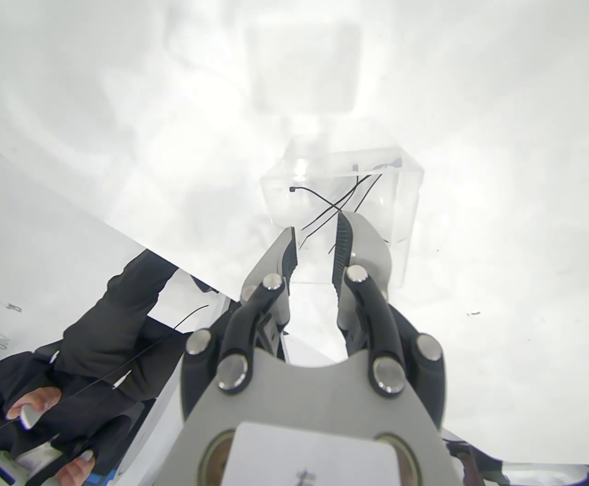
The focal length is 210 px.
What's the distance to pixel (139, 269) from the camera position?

0.673 m

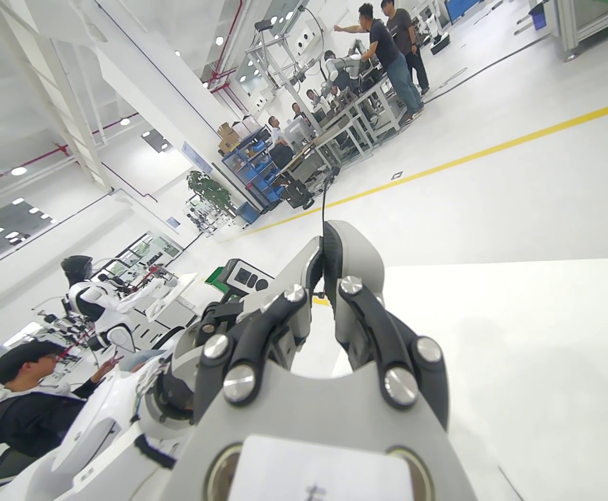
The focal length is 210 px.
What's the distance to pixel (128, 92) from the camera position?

4.156 m

